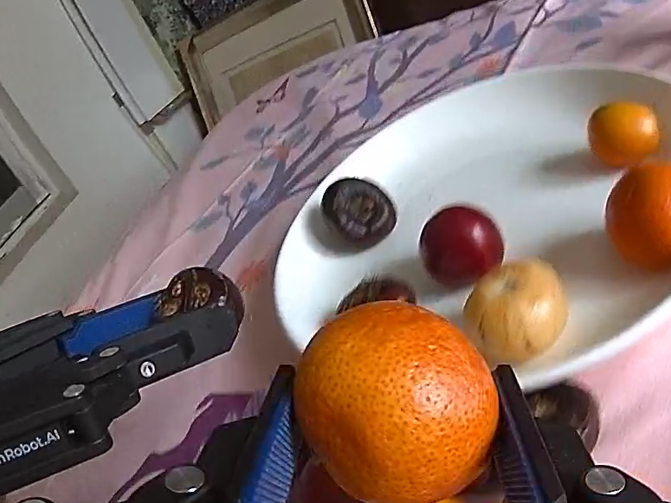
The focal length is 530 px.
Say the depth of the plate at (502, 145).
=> Roughly 34.8 centimeters.
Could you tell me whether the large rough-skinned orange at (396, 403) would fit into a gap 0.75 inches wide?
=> no
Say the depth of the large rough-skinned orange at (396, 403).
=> Maybe 9.5 centimeters.
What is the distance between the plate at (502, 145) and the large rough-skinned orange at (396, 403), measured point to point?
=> It's about 28.0 centimeters.
